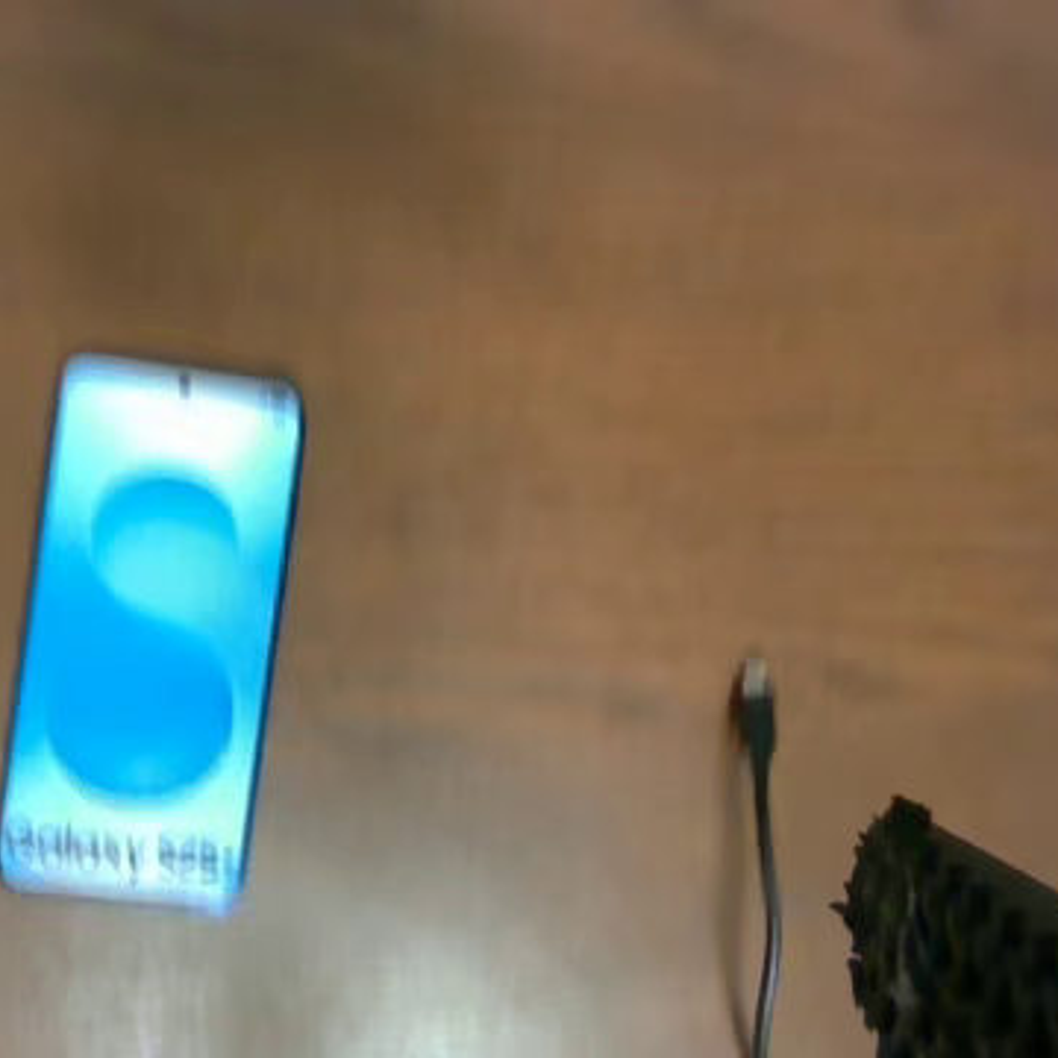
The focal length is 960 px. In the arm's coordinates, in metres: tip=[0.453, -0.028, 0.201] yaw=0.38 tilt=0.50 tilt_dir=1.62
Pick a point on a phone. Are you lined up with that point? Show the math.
Phone: at (177, 439)
Where the gripper would land: (285, 646)
Offset right in the picture ≈ -0.033 m
Offset up in the picture ≈ 0.064 m
Picture right, in the arm's axes = (cos(yaw), sin(yaw)) = (cos(0.38), sin(0.38)) = (0.929, 0.371)
Picture up, in the arm's axes = (-sin(yaw), cos(yaw)) = (-0.371, 0.929)
Move = offset right · picture right + offset up · picture up = -0.033 · (0.929, 0.371) + 0.064 · (-0.371, 0.929) = (-0.054, 0.047) m
New position = tip + move = (0.453, -0.028) + (-0.054, 0.047) = (0.399, 0.019) m
Distance to move = √((-0.054)² + 0.047²) = 0.072 m
Lined up (within 0.02 m)? 0.072 ≥ 0.02, so no
